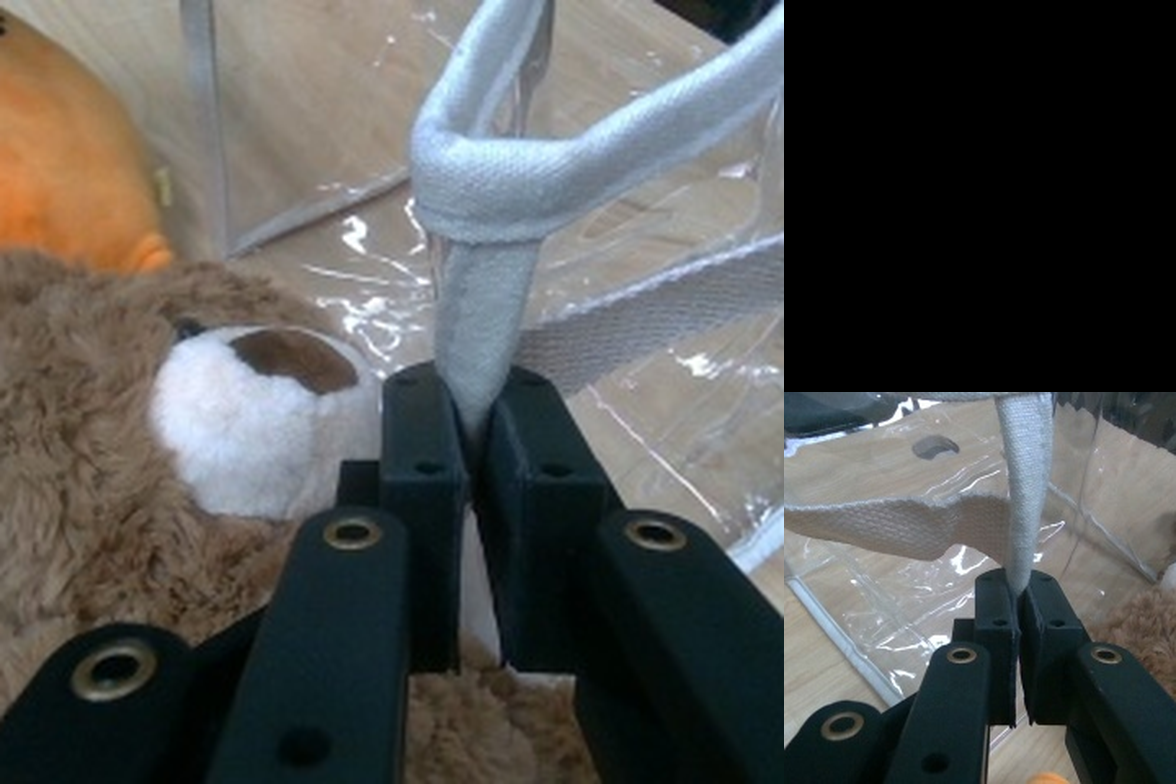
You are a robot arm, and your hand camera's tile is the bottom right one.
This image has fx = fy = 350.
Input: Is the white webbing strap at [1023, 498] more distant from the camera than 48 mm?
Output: Yep
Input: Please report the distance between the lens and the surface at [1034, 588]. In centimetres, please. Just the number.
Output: 9.8
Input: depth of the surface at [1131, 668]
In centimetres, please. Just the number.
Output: 6.7
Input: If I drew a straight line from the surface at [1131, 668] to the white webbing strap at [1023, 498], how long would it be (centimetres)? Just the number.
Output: 4.8
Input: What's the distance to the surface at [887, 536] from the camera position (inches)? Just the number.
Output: 4.4
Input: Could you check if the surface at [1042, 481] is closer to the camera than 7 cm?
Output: Nope
